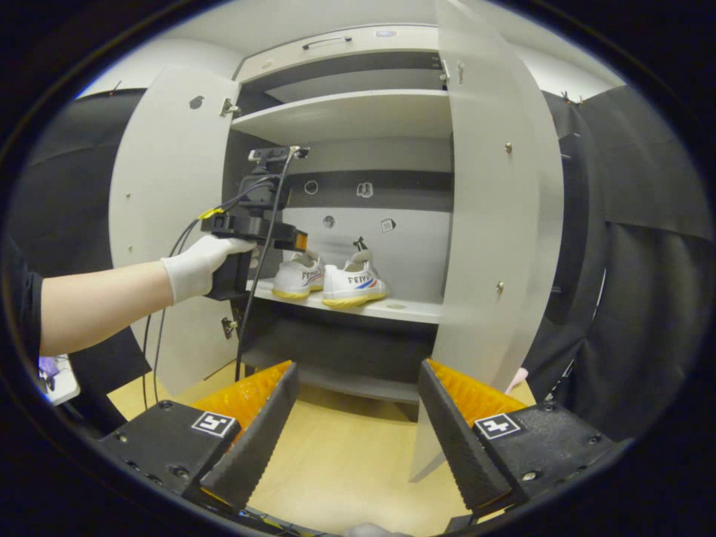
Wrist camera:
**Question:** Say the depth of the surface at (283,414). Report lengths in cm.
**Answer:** 10.6 cm

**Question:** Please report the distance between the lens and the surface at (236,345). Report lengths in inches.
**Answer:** 20.1 in

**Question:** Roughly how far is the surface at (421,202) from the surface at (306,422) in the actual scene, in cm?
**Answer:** 68.0 cm

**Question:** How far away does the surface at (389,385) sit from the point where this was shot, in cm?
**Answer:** 44.6 cm

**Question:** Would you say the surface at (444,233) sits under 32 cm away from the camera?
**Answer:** no

